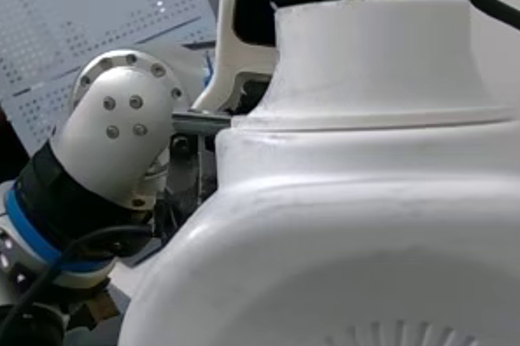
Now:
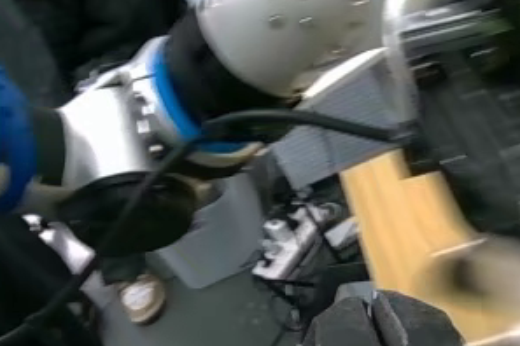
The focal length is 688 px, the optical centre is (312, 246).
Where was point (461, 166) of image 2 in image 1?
moved
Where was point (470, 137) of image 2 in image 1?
moved
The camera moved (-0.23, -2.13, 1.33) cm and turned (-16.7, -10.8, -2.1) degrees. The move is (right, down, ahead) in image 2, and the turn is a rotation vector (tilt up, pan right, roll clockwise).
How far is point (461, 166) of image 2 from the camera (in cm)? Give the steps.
Match in image 1: it moved, so can't triangulate
Depth by eye ≈ 12.9 cm
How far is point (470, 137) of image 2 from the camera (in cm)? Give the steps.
Match in image 1: it moved, so can't triangulate
Depth by eye ≈ 13.1 cm
